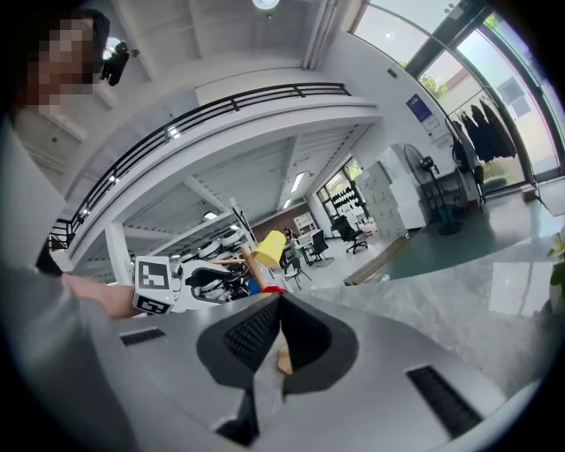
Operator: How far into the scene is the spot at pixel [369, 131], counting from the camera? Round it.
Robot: 2.4 m.
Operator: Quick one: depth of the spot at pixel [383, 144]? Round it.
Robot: 2.3 m.
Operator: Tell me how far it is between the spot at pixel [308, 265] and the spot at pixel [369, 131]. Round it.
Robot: 4.3 m.
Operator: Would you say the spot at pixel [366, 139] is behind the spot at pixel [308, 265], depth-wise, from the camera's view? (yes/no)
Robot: No.
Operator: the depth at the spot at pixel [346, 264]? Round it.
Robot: 3.0 m.
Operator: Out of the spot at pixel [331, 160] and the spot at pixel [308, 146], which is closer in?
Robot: The spot at pixel [308, 146].
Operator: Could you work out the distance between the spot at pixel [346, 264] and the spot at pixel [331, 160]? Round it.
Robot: 3.3 m.
